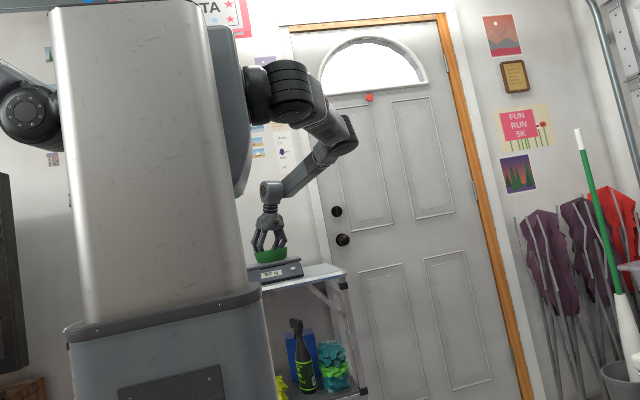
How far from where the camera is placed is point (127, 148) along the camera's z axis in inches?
17.84

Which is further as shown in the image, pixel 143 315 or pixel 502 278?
pixel 502 278

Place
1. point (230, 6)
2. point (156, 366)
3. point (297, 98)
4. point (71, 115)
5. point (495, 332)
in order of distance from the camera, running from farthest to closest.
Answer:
1. point (495, 332)
2. point (230, 6)
3. point (297, 98)
4. point (71, 115)
5. point (156, 366)

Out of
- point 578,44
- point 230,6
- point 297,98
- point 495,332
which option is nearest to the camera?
point 297,98

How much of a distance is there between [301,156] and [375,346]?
0.975 meters

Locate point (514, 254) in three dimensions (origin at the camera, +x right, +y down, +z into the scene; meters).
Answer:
(1.015, 0.285, 1.797)

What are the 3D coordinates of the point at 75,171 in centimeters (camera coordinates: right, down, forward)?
(-31.4, -3.7, 44.2)

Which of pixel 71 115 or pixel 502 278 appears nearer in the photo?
pixel 71 115

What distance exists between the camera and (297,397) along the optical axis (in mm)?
1240

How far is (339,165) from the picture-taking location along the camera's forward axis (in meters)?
1.708

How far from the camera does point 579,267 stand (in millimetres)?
1716

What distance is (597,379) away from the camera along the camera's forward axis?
63.35 inches

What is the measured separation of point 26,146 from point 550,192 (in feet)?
8.426

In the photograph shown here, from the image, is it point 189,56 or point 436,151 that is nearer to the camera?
point 189,56

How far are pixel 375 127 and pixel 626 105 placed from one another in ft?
4.448

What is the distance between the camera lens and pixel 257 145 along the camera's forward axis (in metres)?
1.656

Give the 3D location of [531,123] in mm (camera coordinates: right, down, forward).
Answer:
(1169, -423, 1903)

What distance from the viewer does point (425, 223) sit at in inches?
68.57

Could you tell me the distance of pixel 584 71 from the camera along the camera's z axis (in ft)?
6.556

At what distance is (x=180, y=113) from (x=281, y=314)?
1.288 meters

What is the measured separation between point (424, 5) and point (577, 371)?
195.8cm

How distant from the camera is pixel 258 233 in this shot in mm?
1385

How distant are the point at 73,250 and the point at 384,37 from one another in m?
1.795
